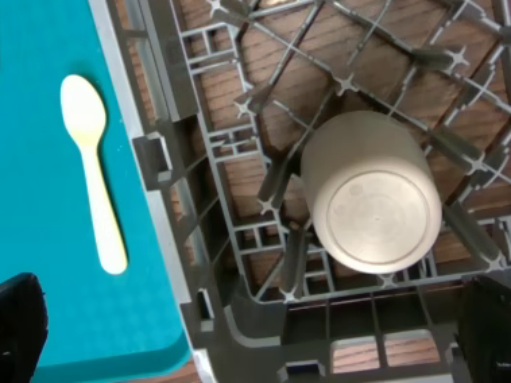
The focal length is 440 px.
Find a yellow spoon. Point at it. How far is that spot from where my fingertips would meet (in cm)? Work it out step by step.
Where the fingertips would meet: pixel (249, 298), depth ~ 9.5 cm
Yellow spoon: pixel (85, 118), depth ~ 32.6 cm
Forward = object depth - fingertip depth = 32.6 - 9.5 = 23.1 cm
Right of the fingertips ~ -12.3 cm
Down from the fingertips ~ -5.0 cm
Straight-line distance = sqrt(forward**2 + right**2 + down**2) = sqrt(23.1**2 + (-12.3)**2 + (-5.0)**2) = 26.6 cm
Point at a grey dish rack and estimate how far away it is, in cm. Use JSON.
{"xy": [268, 327], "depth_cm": 29.6}
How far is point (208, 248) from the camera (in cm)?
27.9
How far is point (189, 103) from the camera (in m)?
0.288
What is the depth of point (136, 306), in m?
0.363
